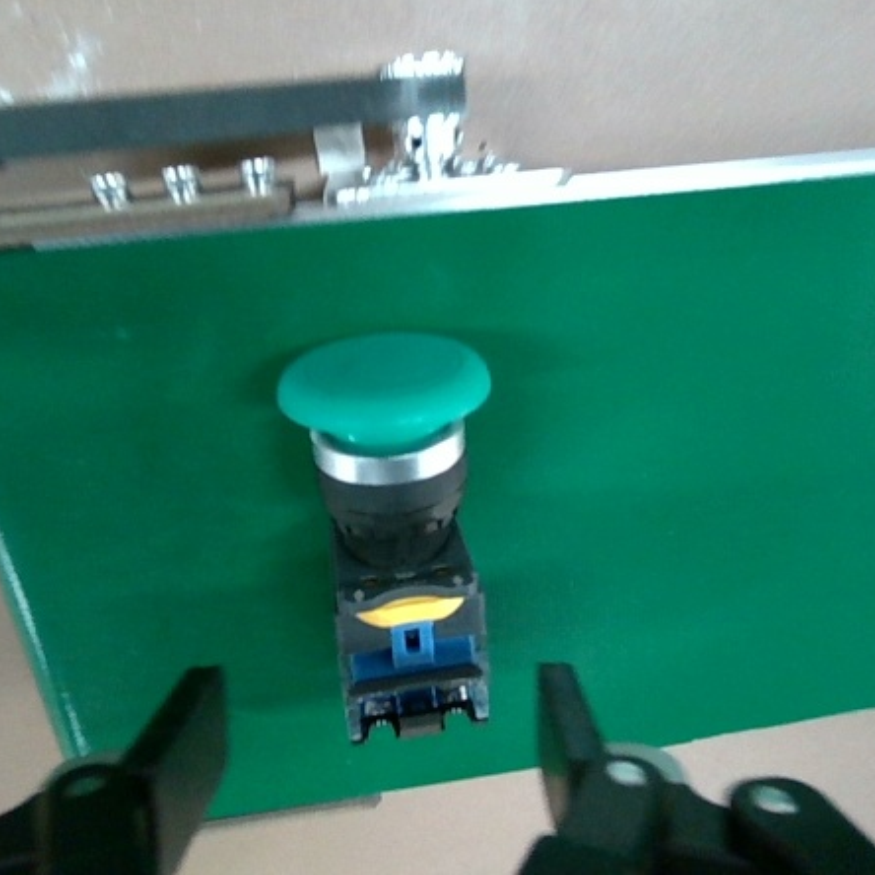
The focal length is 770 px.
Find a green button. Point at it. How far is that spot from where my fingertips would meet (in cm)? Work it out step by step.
Where the fingertips would meet: pixel (382, 699), depth ≈ 16.4 cm
Green button: pixel (381, 393), depth ≈ 14.5 cm
Ahead = object depth - fingertip depth = 14.5 - 16.4 = -1.9 cm
Right of the fingertips ≈ 0.1 cm
Down from the fingertips ≈ -6.6 cm
Straight-line distance = √(ahead² + right² + down²) = √((-1.9)² + 0.1² + (-6.6)²) = 6.9 cm
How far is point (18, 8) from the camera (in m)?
0.186
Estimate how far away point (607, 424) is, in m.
0.169
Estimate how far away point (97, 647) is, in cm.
17.8
